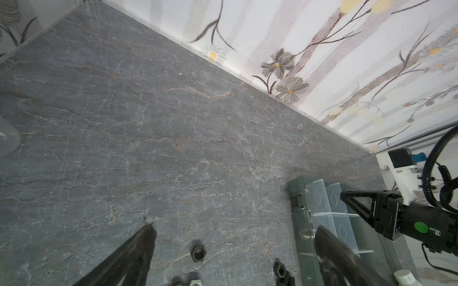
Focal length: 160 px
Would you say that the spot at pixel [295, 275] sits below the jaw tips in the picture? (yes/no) Yes.
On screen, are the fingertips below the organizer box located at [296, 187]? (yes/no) Yes.
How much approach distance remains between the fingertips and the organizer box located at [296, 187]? Something like 22.1 cm.
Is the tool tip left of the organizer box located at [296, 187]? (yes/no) Yes.
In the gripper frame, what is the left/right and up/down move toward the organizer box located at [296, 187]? It's 14.6 cm right and 16.8 cm down.
